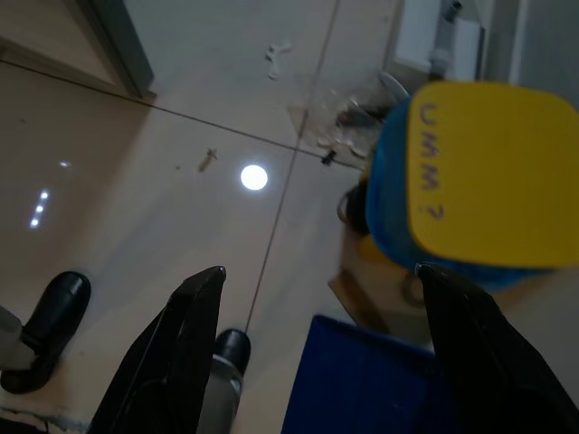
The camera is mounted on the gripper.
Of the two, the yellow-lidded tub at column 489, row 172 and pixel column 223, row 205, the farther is pixel column 223, row 205.
